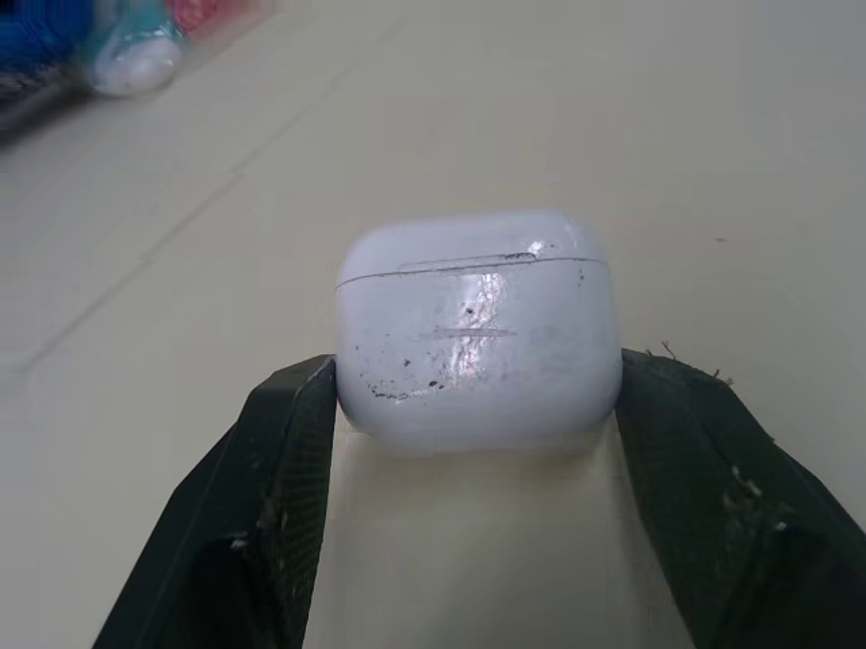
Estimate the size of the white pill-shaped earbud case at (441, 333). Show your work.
Physical size ≈ 4.8 cm
Endpoints: (338, 339), (617, 325)
Size in pixels = sqrt((617 - 338)^2 + (339 - 325)^2) = 279 px
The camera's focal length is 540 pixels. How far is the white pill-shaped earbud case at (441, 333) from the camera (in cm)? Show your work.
Distance from the camera = focal length * physical size / size in pixels = 540 * 4.8 / 279 = 9.3 cm
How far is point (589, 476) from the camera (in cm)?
9.6
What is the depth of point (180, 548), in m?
0.060
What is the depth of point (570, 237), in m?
0.094
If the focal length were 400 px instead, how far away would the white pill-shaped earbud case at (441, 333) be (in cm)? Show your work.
Distance from the camera = focal length * physical size / size in pixels = 400 * 4.8 / 279 = 6.9 cm
